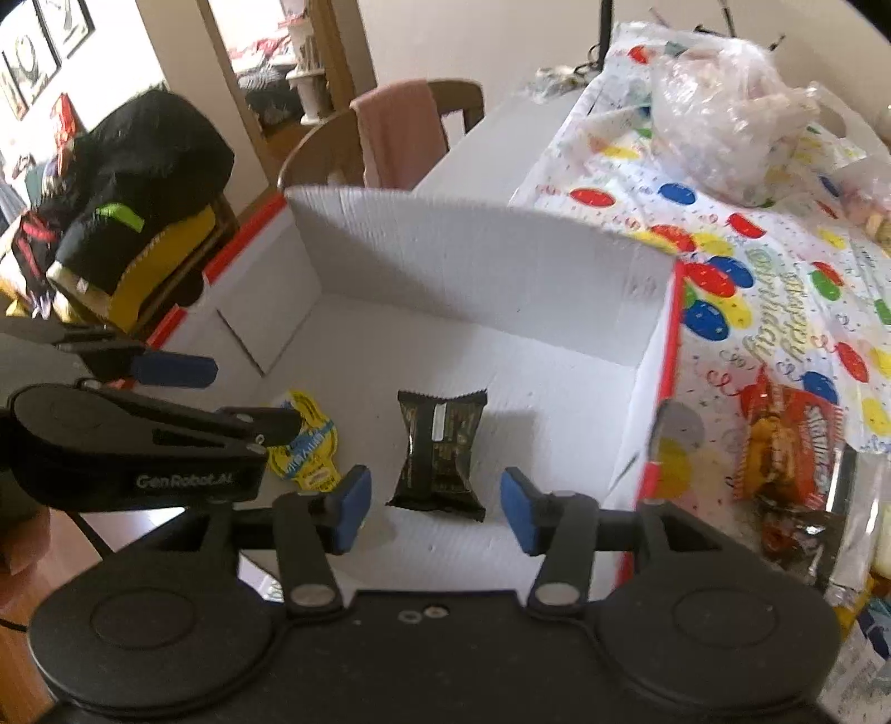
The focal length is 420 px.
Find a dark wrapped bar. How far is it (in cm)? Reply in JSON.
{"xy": [440, 446], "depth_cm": 23.2}
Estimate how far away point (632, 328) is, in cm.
24.4
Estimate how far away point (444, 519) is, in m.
0.24
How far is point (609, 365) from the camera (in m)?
0.28
